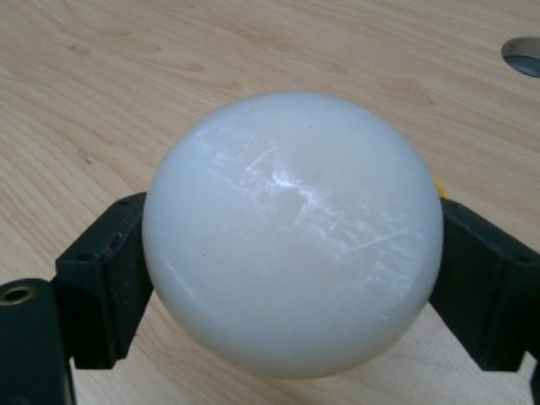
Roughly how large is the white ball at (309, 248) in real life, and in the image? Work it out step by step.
Physical span ≈ 6.0 cm
Edges: (191, 130), (397, 337)
Apparent span = √((397 - 191)² + (337 - 130)²) = 292 px
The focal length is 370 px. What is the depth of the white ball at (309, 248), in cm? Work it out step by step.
Distance from the camera = focal length × physical span / apparent span = 370 × 6.0 / 292 = 7.6 cm
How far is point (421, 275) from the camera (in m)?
0.071
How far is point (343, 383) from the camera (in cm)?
17.0
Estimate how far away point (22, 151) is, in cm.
26.2
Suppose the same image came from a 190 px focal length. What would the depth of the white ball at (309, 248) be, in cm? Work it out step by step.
Distance from the camera = focal length × physical span / apparent span = 190 × 6.0 / 292 = 3.9 cm
